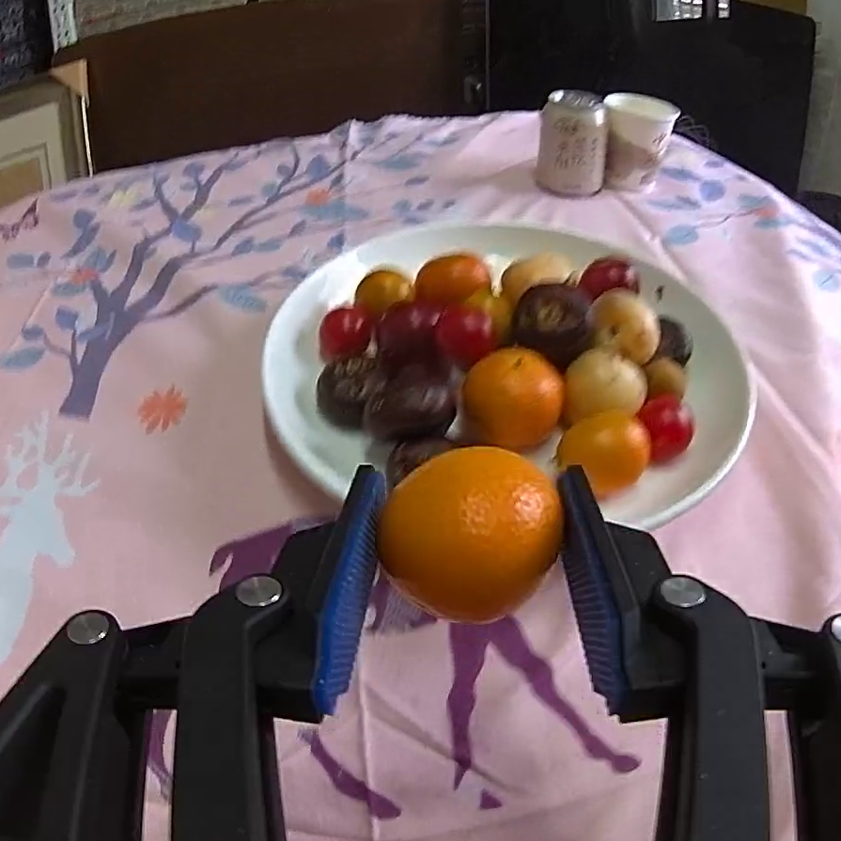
open gripper how much for the small round orange citrus fruit at column 474, row 525? Reply in plain English.
I'd say 3.2 cm.
How far does the small round orange citrus fruit at column 474, row 525 lie from the point of view of this shot? Reply in plain English.
Depth: 9.8 cm.
Do you know how wide the drink can at column 572, row 122 is? Reply in plain English.
I'd put it at 6.2 cm.
Does the pink counter cloth or the paper cup sit farther from the camera? Reply in plain English.
I think the paper cup.
From where the camera stands, is the white plate or the drink can at column 572, row 122 closer? Reply in plain English.
That would be the white plate.
